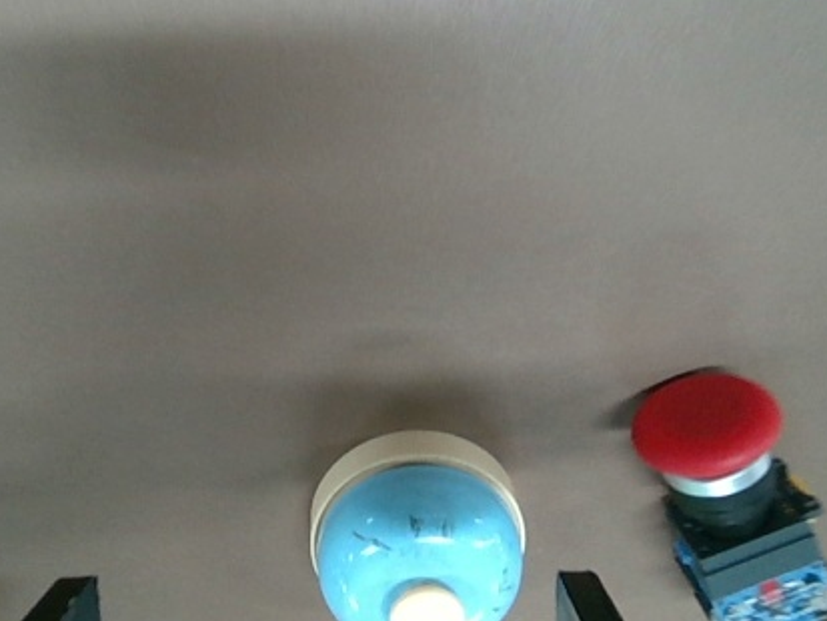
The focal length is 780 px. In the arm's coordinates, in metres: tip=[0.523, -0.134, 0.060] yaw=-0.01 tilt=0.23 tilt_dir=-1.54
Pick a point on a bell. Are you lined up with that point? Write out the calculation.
Bell: at (417, 555)
Going straight down, the gripper lands at: (336, 432)
Error right in the picture ≈ 0.021 m
Error up in the picture ≈ -0.020 m
Picture right, in the arm's axes = (cos(yaw), sin(yaw)) = (cos(-0.01), sin(-0.01)) = (1.000, -0.010)
Picture up, in the arm's axes = (-sin(yaw), cos(yaw)) = (0.010, 1.000)
Move = error right × picture right + error up × picture up = 0.021 × (1.000, -0.010) + (-0.020) × (0.010, 1.000) = (0.021, -0.020) m
Goal = tip + move = (0.523, -0.134) + (0.021, -0.020) = (0.544, -0.154) m
Distance to move = √(0.021² + (-0.020)²) = 0.029 m
Lined up (within 0.02 m)? 0.029 ≥ 0.02, so no
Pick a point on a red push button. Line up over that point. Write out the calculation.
Red push button: at (731, 513)
Going straight down, the gripper lands at: (336, 432)
Error right in the picture ≈ 0.106 m
Error up in the picture ≈ -0.013 m
Picture right, in the arm's axes = (cos(yaw), sin(yaw)) = (cos(-0.01), sin(-0.01)) = (1.000, -0.010)
Picture up, in the arm's axes = (-sin(yaw), cos(yaw)) = (0.010, 1.000)
Move = error right × picture right + error up × picture up = 0.106 × (1.000, -0.010) + (-0.013) × (0.010, 1.000) = (0.106, -0.014) m
Goal = tip + move = (0.523, -0.134) + (0.106, -0.014) = (0.629, -0.148) m
Distance to move = √(0.106² + (-0.014)²) = 0.107 m
Already lined up (within 0.02 m)? 0.107 ≥ 0.02, so no
